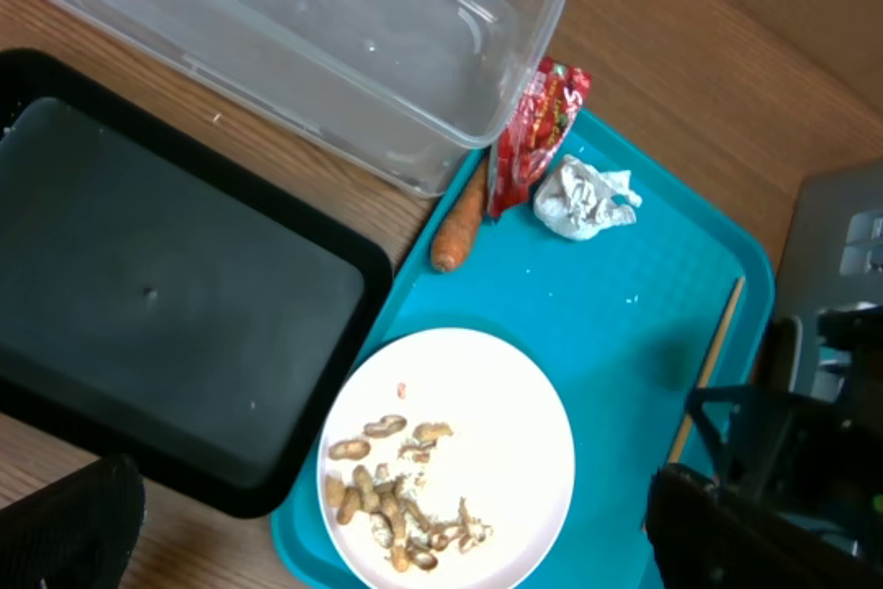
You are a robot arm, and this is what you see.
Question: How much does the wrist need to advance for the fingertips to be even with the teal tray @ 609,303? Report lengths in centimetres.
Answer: Roughly 31.7 cm ahead of the tips.

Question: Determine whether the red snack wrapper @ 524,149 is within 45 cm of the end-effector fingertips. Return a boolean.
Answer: true

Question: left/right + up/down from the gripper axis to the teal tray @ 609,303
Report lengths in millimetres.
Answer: It's 174 mm right and 125 mm down.

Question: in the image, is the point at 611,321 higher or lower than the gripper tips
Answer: In the image, the point at 611,321 appears higher than the gripper tips.

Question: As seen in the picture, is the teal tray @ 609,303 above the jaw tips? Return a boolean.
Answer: True.

